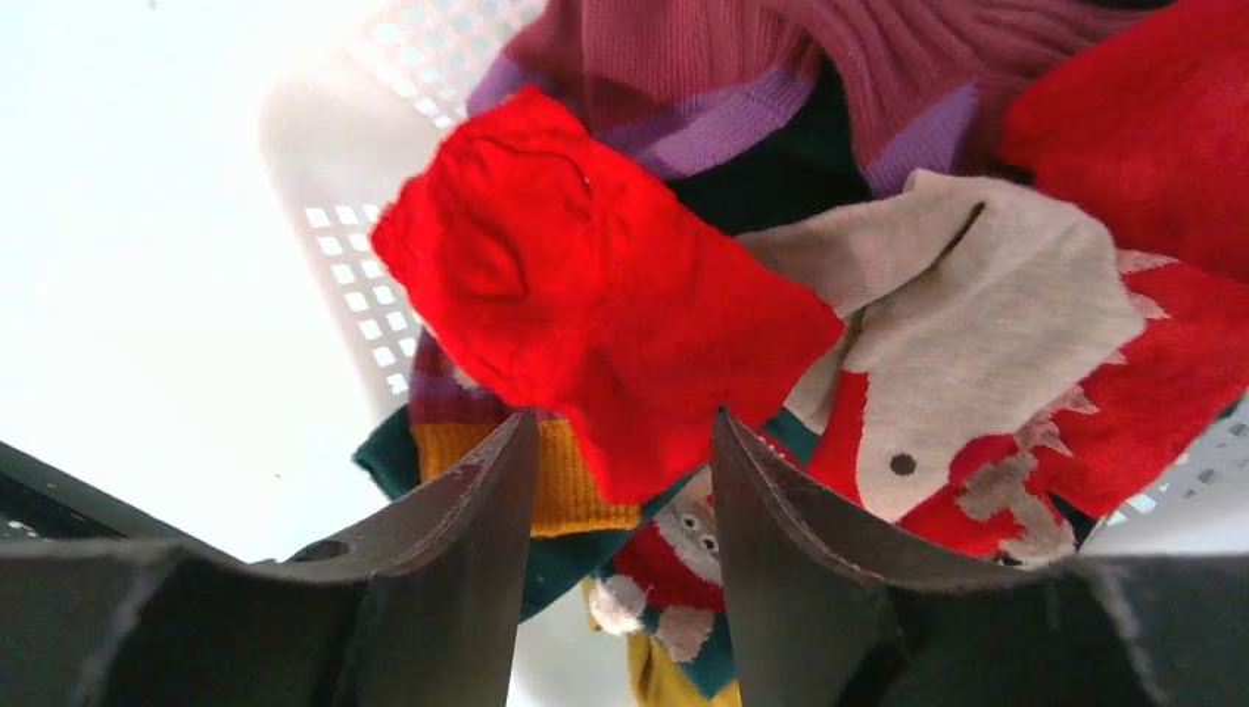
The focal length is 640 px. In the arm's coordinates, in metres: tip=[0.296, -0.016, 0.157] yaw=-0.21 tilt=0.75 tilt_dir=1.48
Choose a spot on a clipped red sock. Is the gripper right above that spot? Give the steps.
Clipped red sock: pixel (591, 301)
Going straight down, the gripper lands at: (630, 409)
Offset right in the image: about -0.012 m
Offset up in the image: about 0.027 m
Image right, in the arm's axes = (cos(yaw), sin(yaw)) = (cos(-0.21), sin(-0.21)) = (0.978, -0.208)
Image up, in the arm's axes = (-sin(yaw), cos(yaw)) = (0.208, 0.978)
Move = offset right * image right + offset up * image up = -0.012 * (0.978, -0.208) + 0.027 * (0.208, 0.978) = (-0.006, 0.029) m
New position = tip + move = (0.296, -0.016) + (-0.006, 0.029) = (0.290, 0.013) m
Distance to move = sqrt((-0.006)^2 + 0.029^2) = 0.030 m
Lined up (within 0.02 m)? 0.030 >= 0.02, so no
